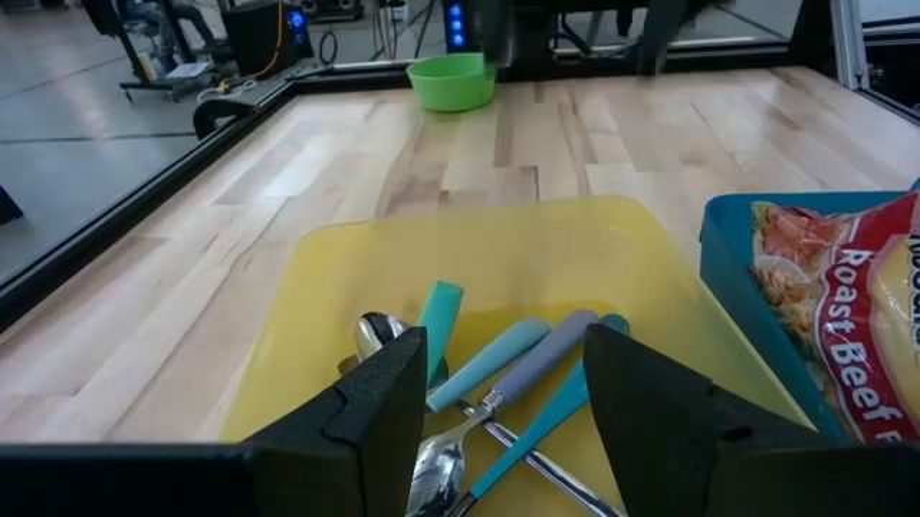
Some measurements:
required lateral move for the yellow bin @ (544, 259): right
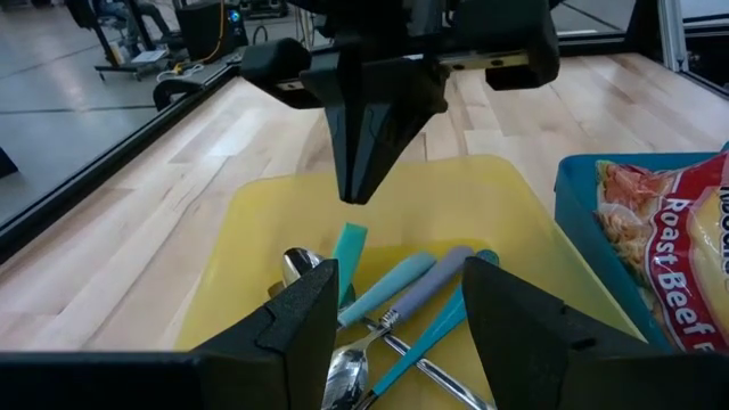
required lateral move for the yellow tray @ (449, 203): right
